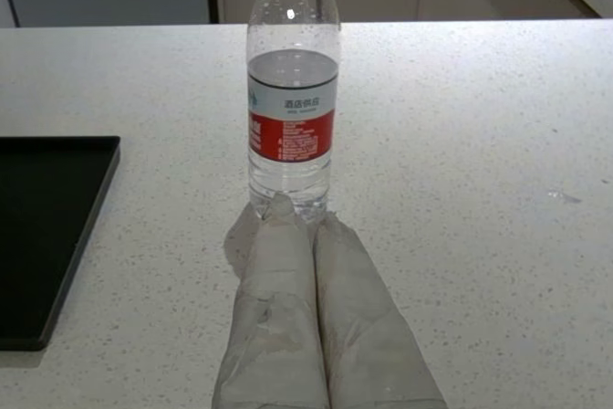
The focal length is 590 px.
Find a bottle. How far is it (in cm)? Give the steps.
Position in the image: (291, 46)
Opposite edges: (248, 83), (337, 83)
Size in pixels = 337 - 248 = 89 px
True size ≈ 6.0 cm
Distance = focal length * true size / size in pixels = 590 * 6.0 / 89 = 39.8 cm
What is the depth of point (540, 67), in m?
0.663
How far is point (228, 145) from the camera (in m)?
0.557
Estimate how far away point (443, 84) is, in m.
0.635
